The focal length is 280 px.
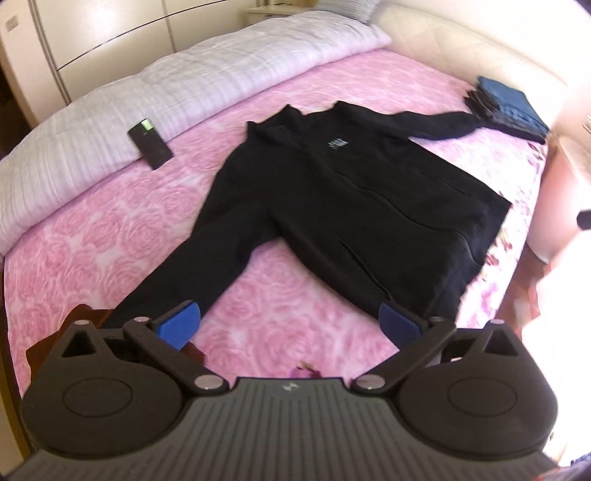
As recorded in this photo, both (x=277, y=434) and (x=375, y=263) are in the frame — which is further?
(x=375, y=263)

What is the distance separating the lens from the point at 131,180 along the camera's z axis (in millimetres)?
665

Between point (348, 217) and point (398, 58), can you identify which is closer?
point (348, 217)

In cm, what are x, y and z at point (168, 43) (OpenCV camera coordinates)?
(-89.8, -142.6, 150.7)

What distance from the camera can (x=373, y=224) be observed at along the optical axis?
52.6 cm

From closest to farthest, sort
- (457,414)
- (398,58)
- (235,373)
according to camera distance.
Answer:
(457,414) → (235,373) → (398,58)

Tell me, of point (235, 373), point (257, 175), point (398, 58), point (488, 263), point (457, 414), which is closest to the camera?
point (457, 414)

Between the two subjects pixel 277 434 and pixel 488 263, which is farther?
pixel 488 263

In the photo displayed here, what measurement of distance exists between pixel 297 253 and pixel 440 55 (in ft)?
4.270

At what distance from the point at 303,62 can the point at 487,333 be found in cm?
111.3

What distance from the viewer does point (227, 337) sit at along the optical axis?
0.423 m

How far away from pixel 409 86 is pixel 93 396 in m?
1.212

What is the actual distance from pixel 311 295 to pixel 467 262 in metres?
0.309

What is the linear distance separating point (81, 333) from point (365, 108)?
853 mm

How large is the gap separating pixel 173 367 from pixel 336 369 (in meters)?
0.378

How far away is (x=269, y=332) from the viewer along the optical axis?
16.82 inches

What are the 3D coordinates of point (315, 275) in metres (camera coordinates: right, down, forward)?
(0.044, 0.068, 0.484)

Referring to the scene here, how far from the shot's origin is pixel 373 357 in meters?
0.390

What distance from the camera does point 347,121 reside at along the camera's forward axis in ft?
2.430

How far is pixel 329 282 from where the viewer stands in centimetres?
45.9

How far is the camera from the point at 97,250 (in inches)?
21.09

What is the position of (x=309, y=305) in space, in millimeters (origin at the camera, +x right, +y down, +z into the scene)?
(31, 114, 451)

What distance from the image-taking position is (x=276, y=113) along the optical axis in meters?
0.765
